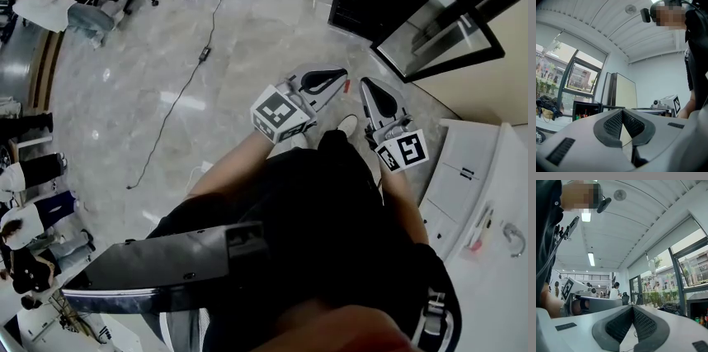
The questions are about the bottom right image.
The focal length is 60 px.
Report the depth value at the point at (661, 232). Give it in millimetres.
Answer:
Close to 1424 millimetres.
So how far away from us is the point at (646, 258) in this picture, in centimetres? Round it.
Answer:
I'd estimate 219 centimetres.
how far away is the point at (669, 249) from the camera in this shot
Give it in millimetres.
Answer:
Looks like 1353 millimetres.
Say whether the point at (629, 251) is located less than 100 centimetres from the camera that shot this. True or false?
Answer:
False
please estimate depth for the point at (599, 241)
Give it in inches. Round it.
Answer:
Estimated at 86 inches.
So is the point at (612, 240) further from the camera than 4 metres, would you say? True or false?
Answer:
False
